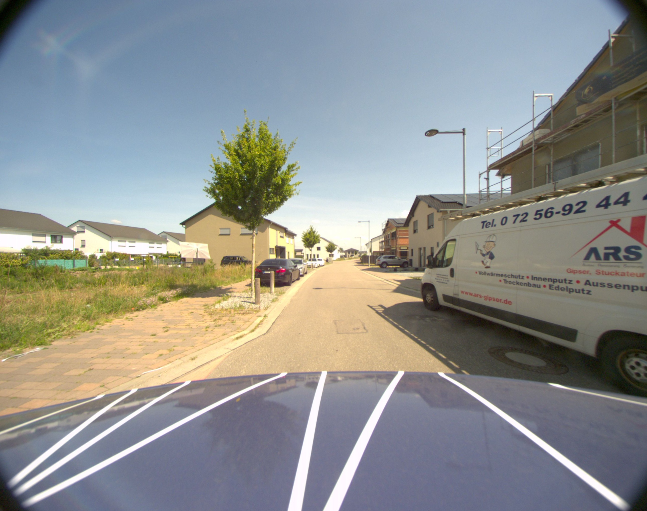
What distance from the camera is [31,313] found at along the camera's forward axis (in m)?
4.89

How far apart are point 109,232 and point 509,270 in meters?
63.0

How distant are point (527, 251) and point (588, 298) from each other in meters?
1.00

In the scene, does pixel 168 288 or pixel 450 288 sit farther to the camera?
pixel 168 288

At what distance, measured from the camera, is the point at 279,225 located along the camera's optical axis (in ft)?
109

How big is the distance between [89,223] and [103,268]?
30.8m

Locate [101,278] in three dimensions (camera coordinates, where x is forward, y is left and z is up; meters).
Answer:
(22.05, 21.64, -2.00)

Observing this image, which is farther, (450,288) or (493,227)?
(450,288)

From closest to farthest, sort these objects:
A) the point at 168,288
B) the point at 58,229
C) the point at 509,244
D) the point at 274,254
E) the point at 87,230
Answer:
the point at 509,244 < the point at 168,288 < the point at 274,254 < the point at 58,229 < the point at 87,230

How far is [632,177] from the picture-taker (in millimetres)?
2468

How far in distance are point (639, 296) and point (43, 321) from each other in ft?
30.1

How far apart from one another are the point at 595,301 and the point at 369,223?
29.4 metres

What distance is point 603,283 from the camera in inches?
103

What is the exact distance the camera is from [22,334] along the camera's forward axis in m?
4.20

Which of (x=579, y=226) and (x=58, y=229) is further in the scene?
(x=58, y=229)

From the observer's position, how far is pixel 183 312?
6.88 meters

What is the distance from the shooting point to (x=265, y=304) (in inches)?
309

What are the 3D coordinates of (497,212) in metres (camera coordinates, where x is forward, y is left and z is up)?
(4.22, -3.21, 0.84)

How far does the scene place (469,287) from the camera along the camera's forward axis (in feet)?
15.4

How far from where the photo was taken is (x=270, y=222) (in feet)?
99.9

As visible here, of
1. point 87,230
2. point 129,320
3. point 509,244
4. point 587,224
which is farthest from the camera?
point 87,230

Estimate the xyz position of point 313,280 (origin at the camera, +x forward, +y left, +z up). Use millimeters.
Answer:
(16448, 835, -1603)

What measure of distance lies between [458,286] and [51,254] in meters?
48.6
